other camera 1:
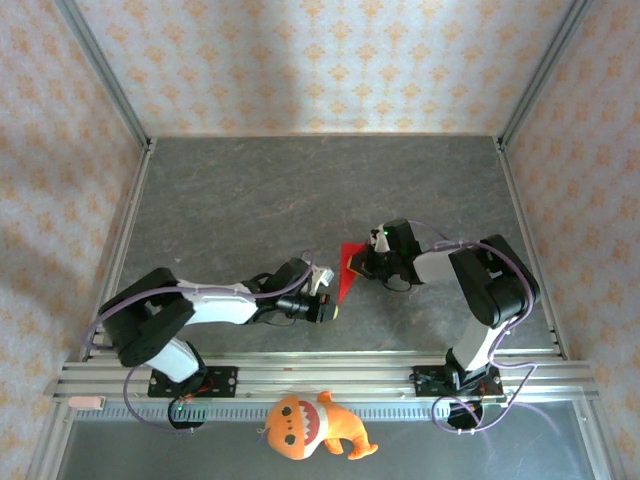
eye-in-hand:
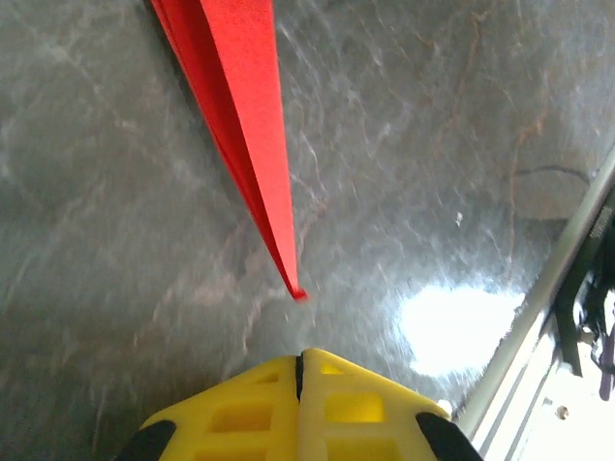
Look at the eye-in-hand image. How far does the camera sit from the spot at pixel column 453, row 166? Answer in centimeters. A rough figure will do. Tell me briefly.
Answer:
Looks like 15cm.
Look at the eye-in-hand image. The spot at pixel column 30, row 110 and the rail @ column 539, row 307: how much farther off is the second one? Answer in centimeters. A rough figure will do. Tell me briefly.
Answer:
Roughly 16cm.
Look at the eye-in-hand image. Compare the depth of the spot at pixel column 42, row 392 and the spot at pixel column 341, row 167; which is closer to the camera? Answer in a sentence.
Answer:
The spot at pixel column 42, row 392 is closer to the camera.
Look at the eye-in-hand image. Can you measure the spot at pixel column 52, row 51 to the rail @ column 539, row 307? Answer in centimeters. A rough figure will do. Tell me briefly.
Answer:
Around 25cm.
